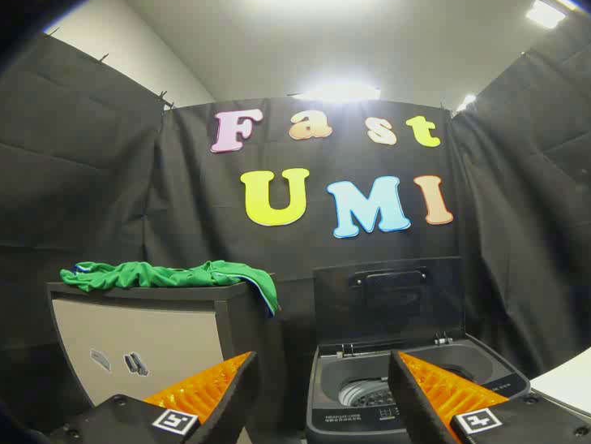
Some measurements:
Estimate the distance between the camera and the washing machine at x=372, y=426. Approx. 239 mm.
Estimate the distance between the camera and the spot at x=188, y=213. Approx. 1151 mm.
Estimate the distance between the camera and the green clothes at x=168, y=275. Approx. 312 mm.
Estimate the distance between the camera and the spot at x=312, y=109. Approx. 1409 mm.
